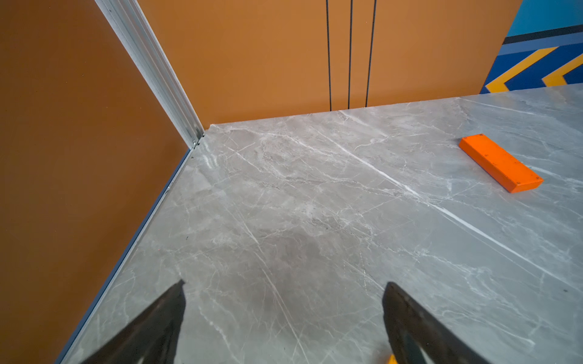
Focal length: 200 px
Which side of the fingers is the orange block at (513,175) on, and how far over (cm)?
26.7 cm right
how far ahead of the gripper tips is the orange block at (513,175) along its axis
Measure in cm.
around 15.2 cm
